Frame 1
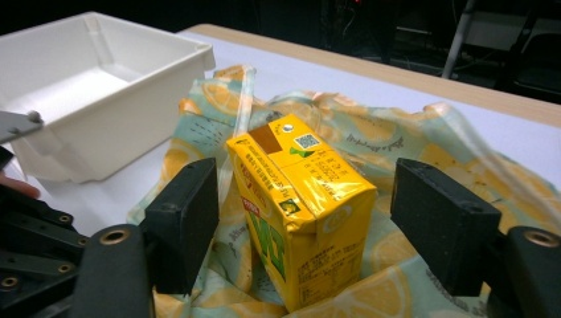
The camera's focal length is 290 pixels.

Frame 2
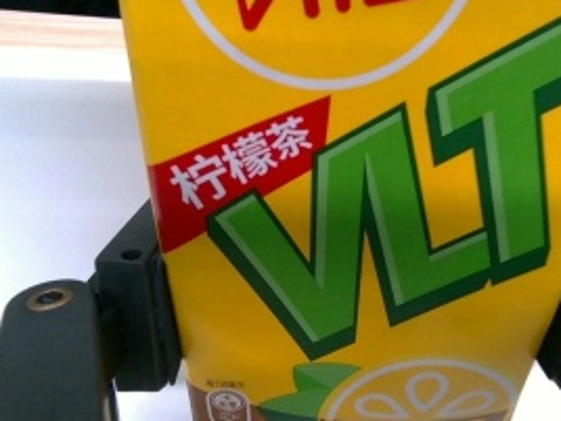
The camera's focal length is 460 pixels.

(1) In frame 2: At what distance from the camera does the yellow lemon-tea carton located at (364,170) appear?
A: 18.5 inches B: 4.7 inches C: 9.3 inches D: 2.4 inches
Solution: D
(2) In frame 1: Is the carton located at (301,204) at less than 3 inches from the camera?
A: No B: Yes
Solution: A
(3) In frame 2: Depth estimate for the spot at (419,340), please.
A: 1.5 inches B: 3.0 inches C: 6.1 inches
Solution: B
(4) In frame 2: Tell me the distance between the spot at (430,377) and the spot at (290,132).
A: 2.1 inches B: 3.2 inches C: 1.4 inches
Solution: A
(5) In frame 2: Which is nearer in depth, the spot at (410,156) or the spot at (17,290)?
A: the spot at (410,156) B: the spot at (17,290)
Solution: A
